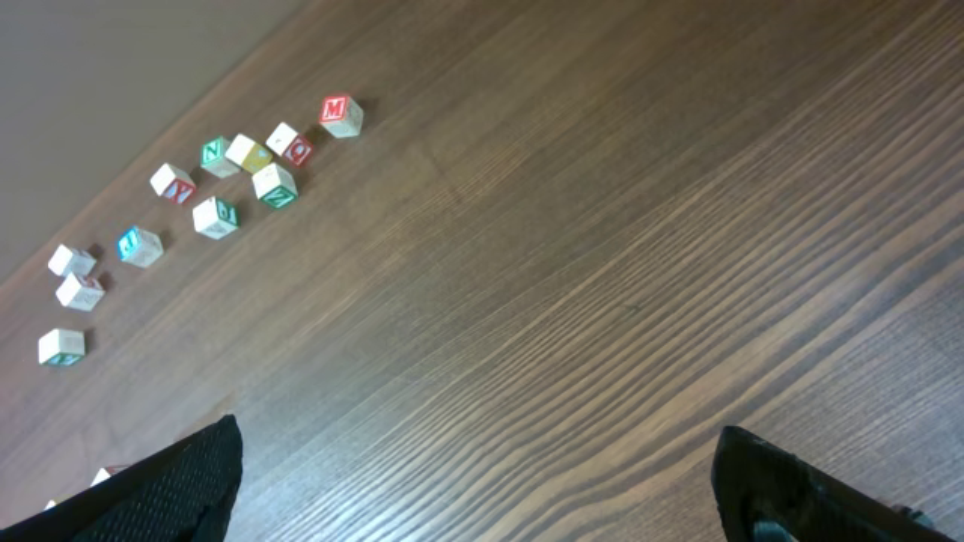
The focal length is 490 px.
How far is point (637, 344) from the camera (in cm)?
36.2
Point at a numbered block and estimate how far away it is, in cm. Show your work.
Location: (342, 115)
Edge pixels: (320, 116), (362, 116)
Size in the image = 362 - 320 = 42 px
Physical size: about 4.2 cm
Depth = focal length * physical size / size in the image = 490 * 4.2 / 42 = 49.0 cm
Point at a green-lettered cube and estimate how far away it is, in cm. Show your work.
Location: (276, 190)
Edge pixels: (262, 168), (287, 206)
Size in the image = sqrt((287 - 262)^2 + (206 - 168)^2) = 45 px
Physical size: about 4.5 cm
Depth = focal length * physical size / size in the image = 490 * 4.5 / 45 = 49.0 cm
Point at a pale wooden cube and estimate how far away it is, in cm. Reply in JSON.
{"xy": [71, 261], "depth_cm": 57.5}
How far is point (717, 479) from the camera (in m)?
0.093
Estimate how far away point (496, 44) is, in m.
0.492
